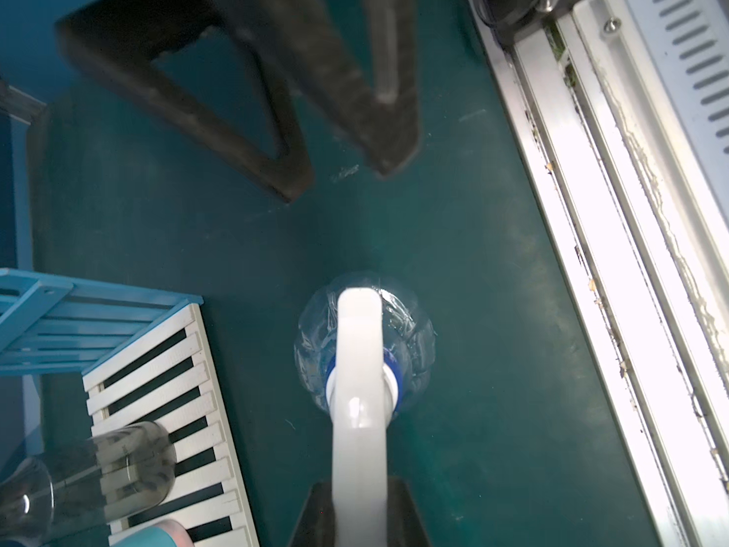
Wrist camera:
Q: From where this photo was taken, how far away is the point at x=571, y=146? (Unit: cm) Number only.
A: 24.8
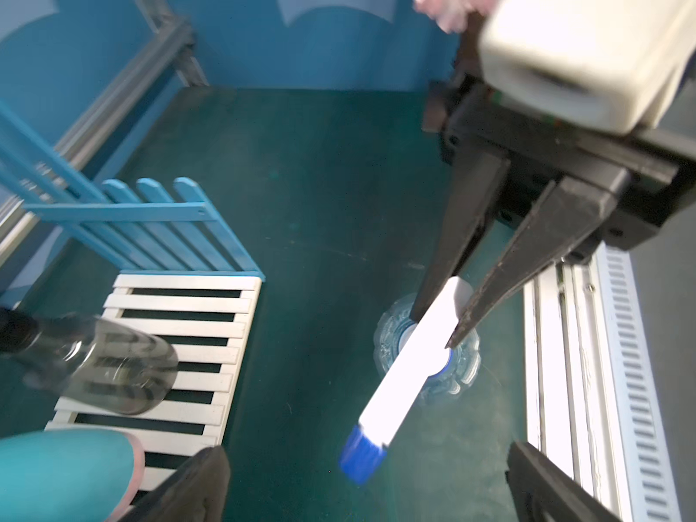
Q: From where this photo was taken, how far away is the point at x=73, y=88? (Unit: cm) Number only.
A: 52.7
